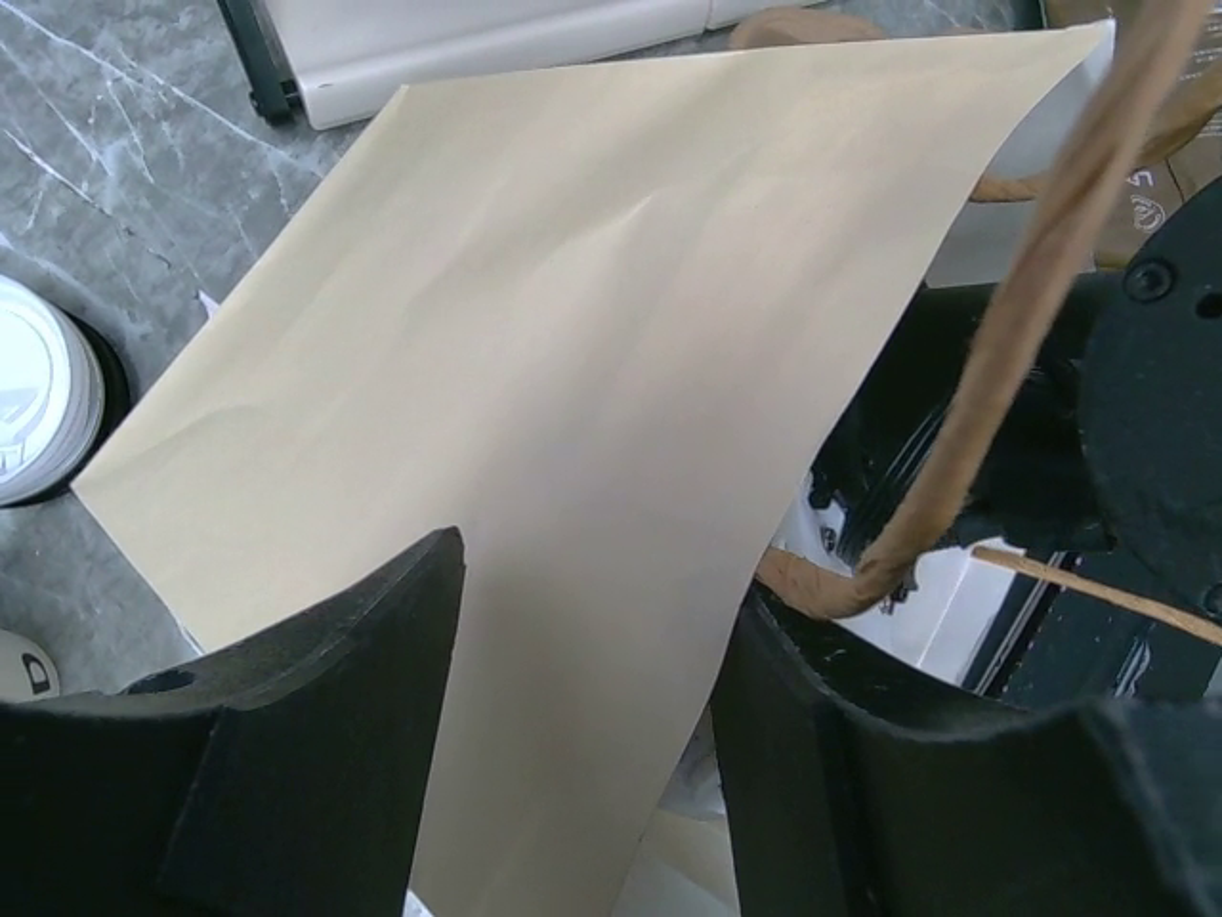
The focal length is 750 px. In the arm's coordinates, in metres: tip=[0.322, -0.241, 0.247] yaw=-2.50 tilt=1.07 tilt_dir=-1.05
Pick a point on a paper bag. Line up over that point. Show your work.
Paper bag: at (592, 342)
Spot straight below the gripper: (578, 552)
Gap right in the picture ≈ 0.003 m
Gap up in the picture ≈ 0.046 m
Picture right, in the arm's axes = (cos(yaw), sin(yaw)) = (cos(-2.50), sin(-2.50)) = (-0.801, -0.598)
Picture up, in the arm's axes = (-sin(yaw), cos(yaw)) = (0.598, -0.801)
Move = gap right · picture right + gap up · picture up = 0.003 · (-0.801, -0.598) + 0.046 · (0.598, -0.801) = (0.025, -0.039) m
Target = tip + move = (0.322, -0.241) + (0.025, -0.039) = (0.347, -0.280) m
Distance to move = √(0.025² + (-0.039)²) = 0.046 m
Lined up before moving (within 0.02 m)? 0.046 ≥ 0.02, so no
